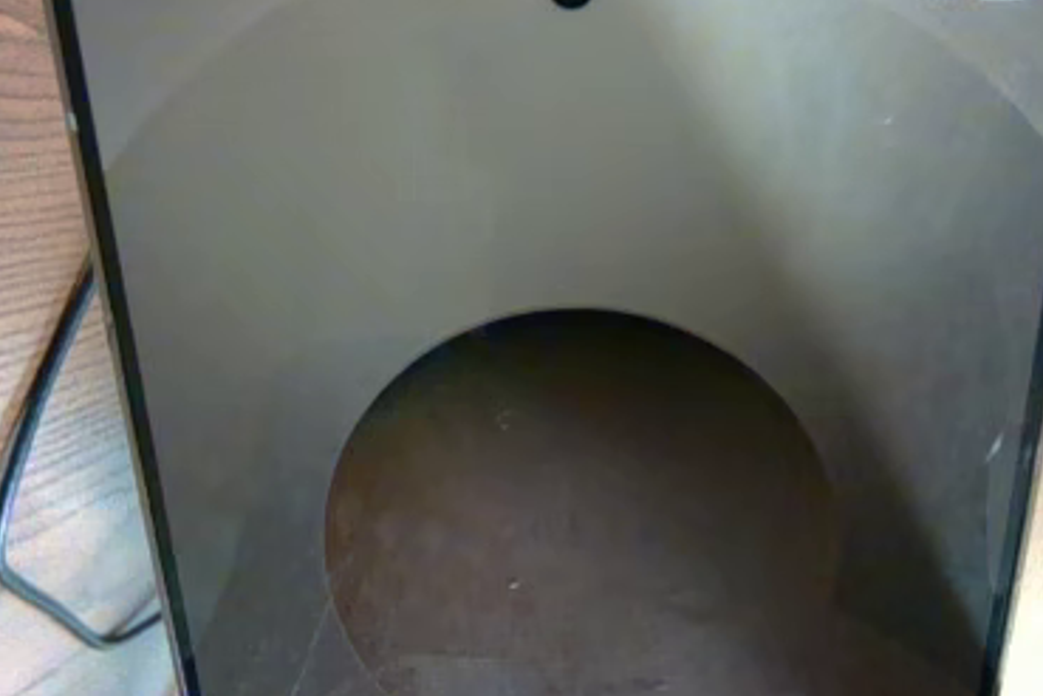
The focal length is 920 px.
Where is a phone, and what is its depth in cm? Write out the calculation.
Pixel: (589, 239)
Edge pixels: (139, 473), (1035, 473)
Span in the image = 1035 - 139 = 896 px
True span ~ 7.6 cm
Distance from the camera = focal length * true span / span in the image = 920 * 7.6 / 896 = 7.8 cm
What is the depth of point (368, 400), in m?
0.077
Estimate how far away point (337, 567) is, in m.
0.082
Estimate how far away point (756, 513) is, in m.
0.080
